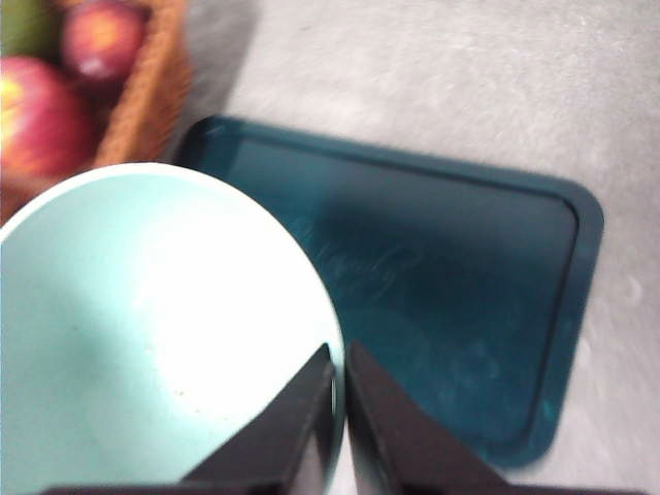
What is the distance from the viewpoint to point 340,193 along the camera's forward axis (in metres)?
0.288

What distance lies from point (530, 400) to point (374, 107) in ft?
0.636

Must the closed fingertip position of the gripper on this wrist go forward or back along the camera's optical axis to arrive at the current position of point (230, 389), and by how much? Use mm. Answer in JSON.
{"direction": "forward", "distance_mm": 25}

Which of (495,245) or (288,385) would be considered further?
(495,245)

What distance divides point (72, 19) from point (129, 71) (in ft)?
0.149

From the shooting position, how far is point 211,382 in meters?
0.149

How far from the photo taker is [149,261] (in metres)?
0.145

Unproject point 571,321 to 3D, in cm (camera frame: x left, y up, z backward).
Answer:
(-12.1, -3.9, -24.1)

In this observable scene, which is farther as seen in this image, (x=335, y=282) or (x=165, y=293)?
(x=335, y=282)

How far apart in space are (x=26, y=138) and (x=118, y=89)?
60 millimetres

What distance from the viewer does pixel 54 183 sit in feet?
1.108

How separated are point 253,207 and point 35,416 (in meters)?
0.095

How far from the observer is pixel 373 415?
0.277 feet

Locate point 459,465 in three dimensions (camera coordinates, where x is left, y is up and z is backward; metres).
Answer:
(-0.018, -0.033, -0.070)

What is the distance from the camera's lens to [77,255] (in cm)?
13.7

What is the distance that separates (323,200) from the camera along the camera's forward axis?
29.0 centimetres

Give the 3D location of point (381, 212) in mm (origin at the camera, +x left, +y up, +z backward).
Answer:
(-26, 20, -280)

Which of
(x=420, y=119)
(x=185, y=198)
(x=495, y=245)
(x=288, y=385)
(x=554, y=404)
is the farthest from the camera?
(x=420, y=119)

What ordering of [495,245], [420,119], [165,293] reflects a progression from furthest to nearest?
[420,119]
[495,245]
[165,293]

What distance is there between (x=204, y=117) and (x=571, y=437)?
296 mm

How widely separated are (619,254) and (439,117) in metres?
0.127

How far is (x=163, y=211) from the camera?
13.3 centimetres

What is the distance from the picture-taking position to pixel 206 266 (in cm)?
14.5

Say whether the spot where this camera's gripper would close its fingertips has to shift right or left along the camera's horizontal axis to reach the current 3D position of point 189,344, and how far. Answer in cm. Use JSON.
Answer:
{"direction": "left", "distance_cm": 4.9}

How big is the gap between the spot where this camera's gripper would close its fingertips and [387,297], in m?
0.147

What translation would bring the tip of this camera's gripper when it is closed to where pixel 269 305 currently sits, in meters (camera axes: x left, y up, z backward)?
(0.022, 0.011, -0.020)

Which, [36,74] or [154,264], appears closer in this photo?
[154,264]
